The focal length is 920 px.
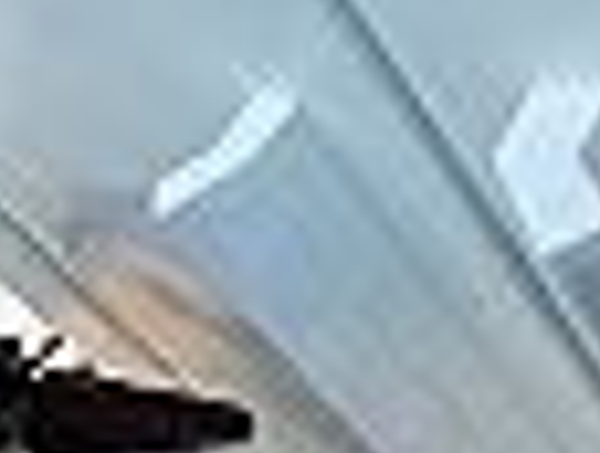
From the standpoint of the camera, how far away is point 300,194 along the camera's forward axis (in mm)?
176

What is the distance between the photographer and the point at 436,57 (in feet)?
0.466

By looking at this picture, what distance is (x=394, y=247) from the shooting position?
0.187 meters

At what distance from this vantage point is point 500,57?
13.4cm

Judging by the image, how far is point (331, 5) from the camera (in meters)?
0.150

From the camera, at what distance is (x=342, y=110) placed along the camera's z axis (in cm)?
16.8

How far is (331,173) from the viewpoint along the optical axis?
0.176 meters

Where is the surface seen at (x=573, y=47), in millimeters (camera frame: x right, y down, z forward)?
(37, -24, 123)

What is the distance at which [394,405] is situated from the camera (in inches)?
8.08

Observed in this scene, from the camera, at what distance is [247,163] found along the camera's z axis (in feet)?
0.556
